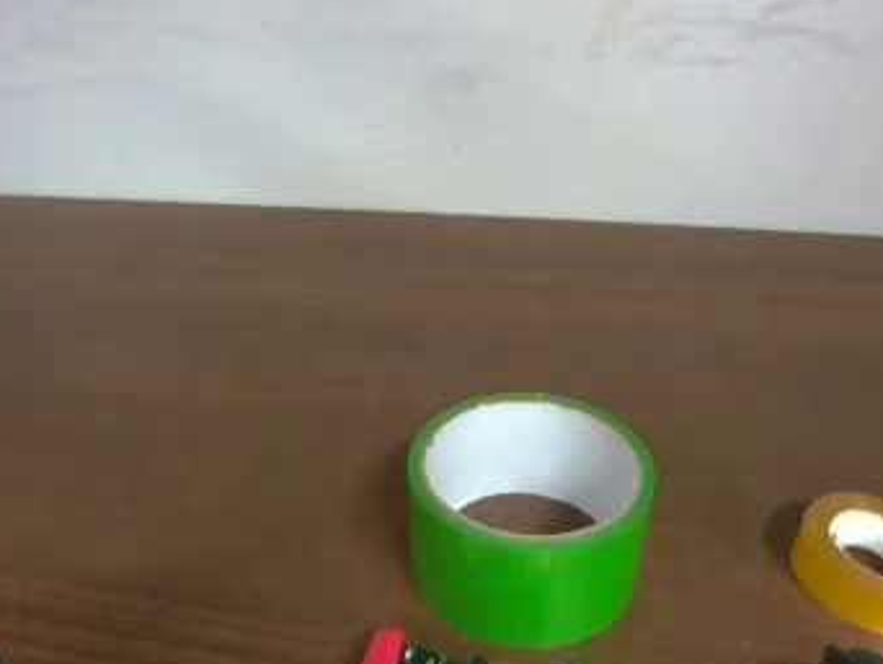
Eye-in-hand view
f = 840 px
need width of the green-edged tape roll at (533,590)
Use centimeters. Looks like 8.0cm.
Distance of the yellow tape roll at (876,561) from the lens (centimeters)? Somewhere near 32.0cm.
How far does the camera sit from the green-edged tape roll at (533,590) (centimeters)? Maybe 27.9cm.
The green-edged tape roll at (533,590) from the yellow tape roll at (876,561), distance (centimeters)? It comes to 14.4cm.
